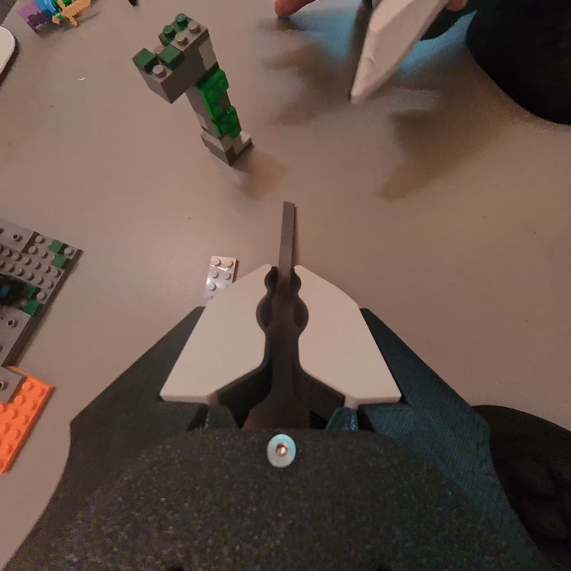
(1) What's the depth of pixel <337, 111> in this frame in centimeters? No need to be exact.
Solution: about 18 cm
(2) What's the depth of the thin dark plate @ <287, 236> in this frame in centimeters? No need to be exact.
Solution: about 15 cm
(3) What's the depth of pixel <486, 143> in this frame in centimeters? No need to be exact.
Solution: about 16 cm
(4) What's the depth of pixel <238, 399> in this frame in centimeters? No need to be exact.
Solution: about 7 cm
(5) What's the depth of pixel <130, 402> in this frame in centimeters? No need to be exact.
Solution: about 6 cm
(6) What's the depth of pixel <170, 127> in this frame in centimeters? No need to be exact.
Solution: about 18 cm
